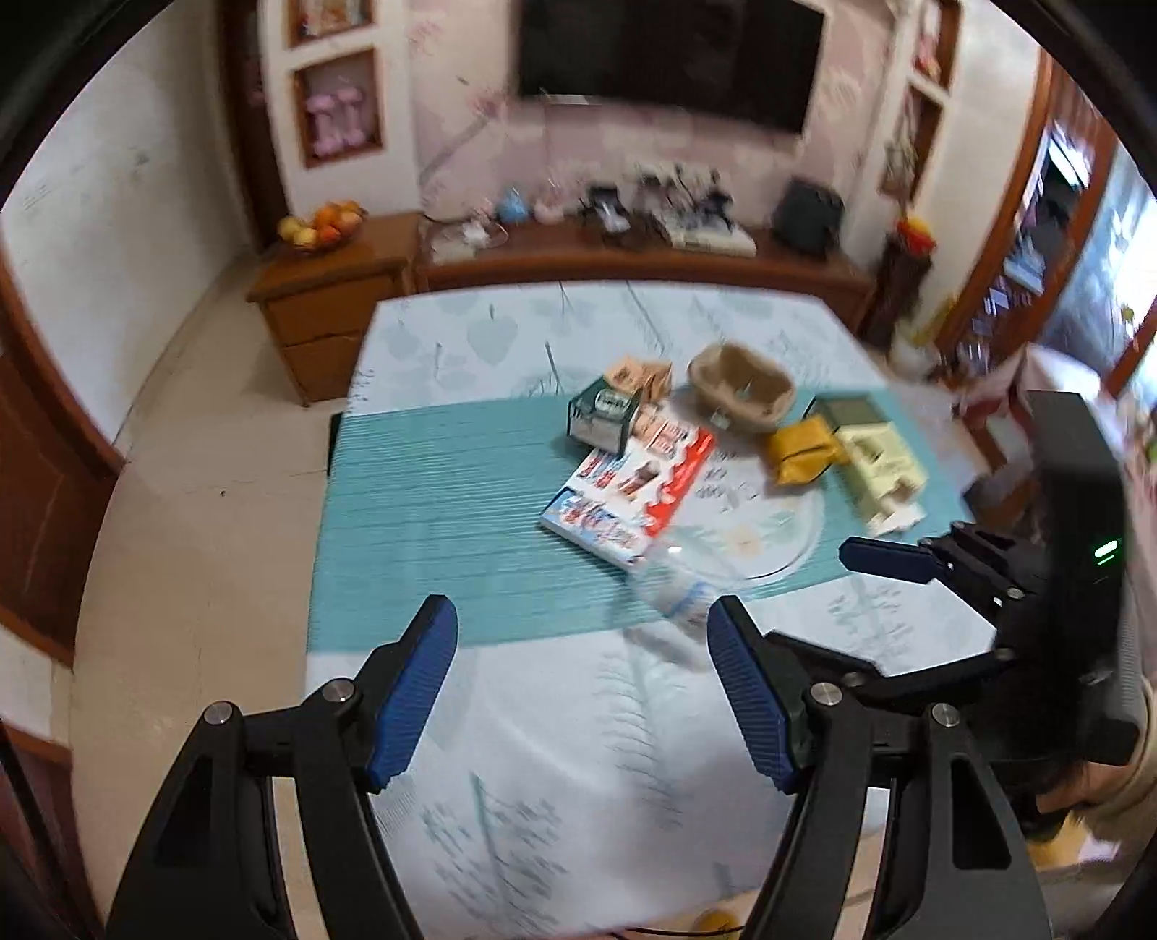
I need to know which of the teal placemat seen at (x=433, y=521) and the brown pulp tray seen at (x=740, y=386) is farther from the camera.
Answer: The brown pulp tray is further.
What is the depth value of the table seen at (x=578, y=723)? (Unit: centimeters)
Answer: I'd estimate 25.7 cm.
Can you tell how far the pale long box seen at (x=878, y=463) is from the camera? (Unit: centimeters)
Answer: It's about 36.2 cm away.
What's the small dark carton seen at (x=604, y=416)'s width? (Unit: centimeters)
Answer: Just about 5.3 cm.
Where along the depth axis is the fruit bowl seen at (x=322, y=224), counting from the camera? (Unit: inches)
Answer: It's 36.9 in away.
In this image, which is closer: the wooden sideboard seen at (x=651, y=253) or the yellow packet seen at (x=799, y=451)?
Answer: It's the yellow packet.
